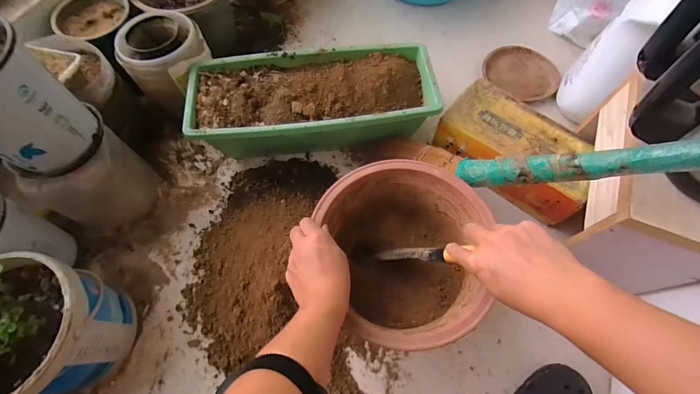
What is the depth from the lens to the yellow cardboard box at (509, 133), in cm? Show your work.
Opposite edges: (447, 108), (587, 197)
Real size across the view: about 34.5 cm
Size in pixels = sqrt((587 - 447)^2 + (197 - 108)^2) = 166 px
Focal length: about 330 px
Distance from the camera = focal length * real size / size in pixels = 330 * 34.5 / 166 = 68.6 cm
